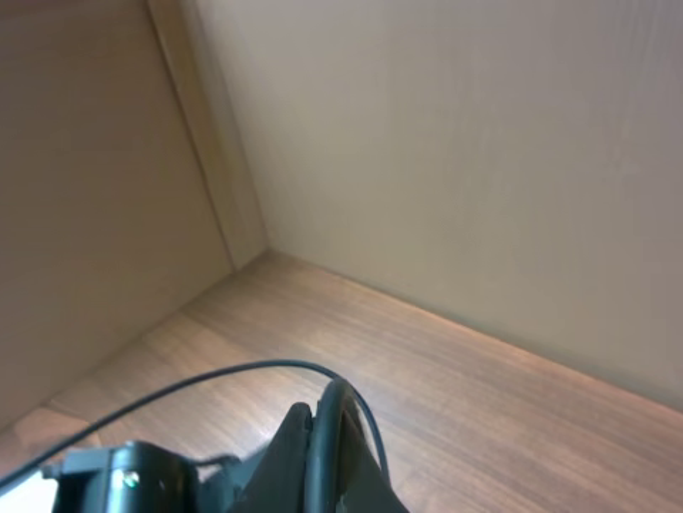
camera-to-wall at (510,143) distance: 609 millimetres
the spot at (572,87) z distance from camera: 523 millimetres
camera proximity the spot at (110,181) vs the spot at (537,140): the spot at (537,140)
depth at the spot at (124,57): 786 millimetres
